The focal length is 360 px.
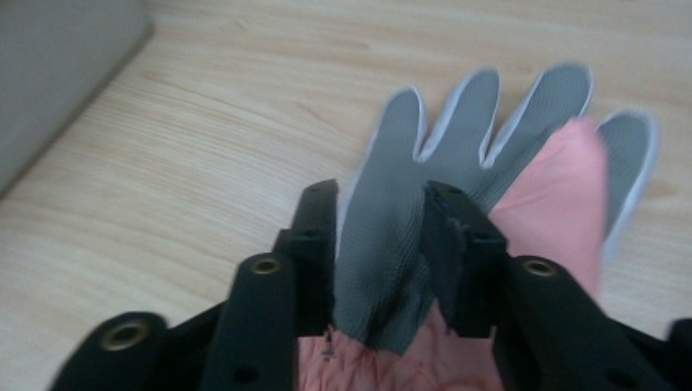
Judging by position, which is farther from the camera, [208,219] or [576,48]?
[576,48]

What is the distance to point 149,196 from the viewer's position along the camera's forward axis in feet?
0.618

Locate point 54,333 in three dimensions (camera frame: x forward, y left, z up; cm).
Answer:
(15.8, 13.0, -6.2)

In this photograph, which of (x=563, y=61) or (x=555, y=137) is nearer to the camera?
(x=555, y=137)

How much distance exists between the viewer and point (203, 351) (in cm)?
6.4

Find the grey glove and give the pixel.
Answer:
(392, 245)

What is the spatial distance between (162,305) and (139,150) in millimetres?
96

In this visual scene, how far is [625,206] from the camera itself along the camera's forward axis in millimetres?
115

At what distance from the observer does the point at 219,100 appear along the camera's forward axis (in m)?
0.217

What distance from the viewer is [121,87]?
23.3cm

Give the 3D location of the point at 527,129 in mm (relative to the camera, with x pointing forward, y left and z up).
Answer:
(145, -76, 28)

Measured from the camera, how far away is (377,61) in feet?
0.718

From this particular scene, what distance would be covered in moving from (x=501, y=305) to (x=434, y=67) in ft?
0.566

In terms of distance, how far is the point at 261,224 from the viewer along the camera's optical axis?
0.173 metres

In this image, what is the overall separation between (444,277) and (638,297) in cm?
11.2

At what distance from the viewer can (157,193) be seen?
189mm

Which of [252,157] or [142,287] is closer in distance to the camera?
[142,287]

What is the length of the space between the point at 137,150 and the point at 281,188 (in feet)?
0.307
